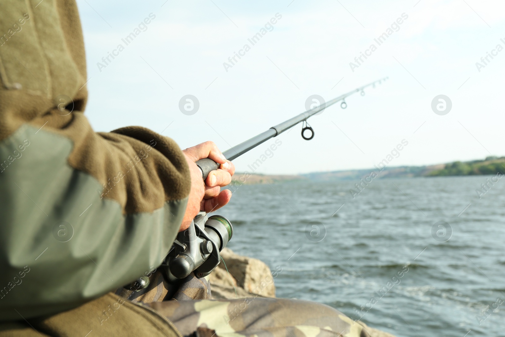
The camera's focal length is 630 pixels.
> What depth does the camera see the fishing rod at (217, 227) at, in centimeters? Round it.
Somewhere near 154cm.
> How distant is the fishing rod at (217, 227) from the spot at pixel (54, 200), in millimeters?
Best guess: 607mm.
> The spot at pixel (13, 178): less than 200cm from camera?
Yes
